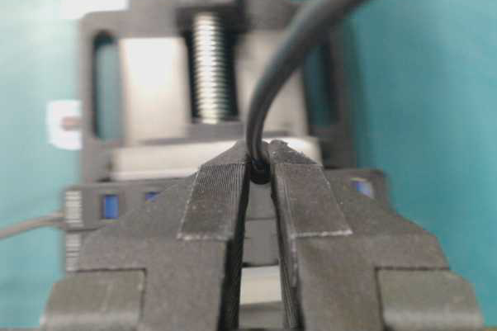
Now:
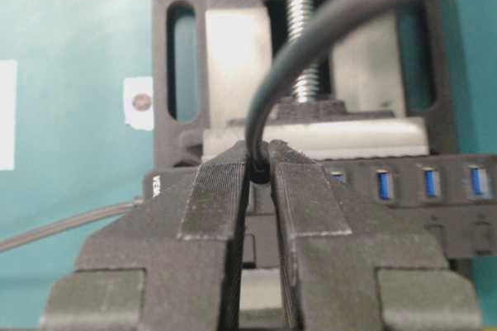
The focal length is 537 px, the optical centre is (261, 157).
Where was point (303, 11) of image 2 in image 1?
[213, 43]
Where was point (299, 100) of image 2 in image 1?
[209, 121]
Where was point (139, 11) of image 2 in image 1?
[64, 38]
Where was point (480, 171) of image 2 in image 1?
[366, 183]
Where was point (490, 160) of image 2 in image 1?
[373, 175]
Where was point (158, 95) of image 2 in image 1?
[82, 117]
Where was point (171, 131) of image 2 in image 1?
[93, 150]
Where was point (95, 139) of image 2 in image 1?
[21, 158]
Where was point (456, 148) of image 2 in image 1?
[356, 163]
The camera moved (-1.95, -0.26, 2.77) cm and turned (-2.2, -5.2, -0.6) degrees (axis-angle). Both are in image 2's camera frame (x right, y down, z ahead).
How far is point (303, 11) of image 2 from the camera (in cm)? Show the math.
Match in image 1: (213, 43)
Lens distortion: small
Corrected for the turn = (213, 43) rotated by (2.2, 5.2, 0.6) degrees = (263, 21)
Disparity in x = 263 - 303 = -40 px
Pixels from centre = 263 - 261 = 2 px
Depth = (focal length * move right - pixels from centre * move ahead) / disparity = (537 * (-1.95) - 2 * 2.77) / (-40) = (-1047.15 - 5.54) / (-40) = -1052.69 / (-40) = 26.3 cm
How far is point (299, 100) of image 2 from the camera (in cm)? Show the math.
Match in image 1: (209, 121)
Lens distortion: small
Corrected for the turn = (209, 121) rotated by (2.2, 5.2, 0.6) degrees = (258, 100)
Disparity in x = 258 - 299 = -41 px
Pixels from centre = 258 - 261 = -3 px
Depth = (focal length * move right - pixels from centre * move ahead) / disparity = (537 * (-1.95) - (-3) * 2.77) / (-41) = (-1047.15 - (-8.31)) / (-41) = -1038.84 / (-41) = 25.3 cm
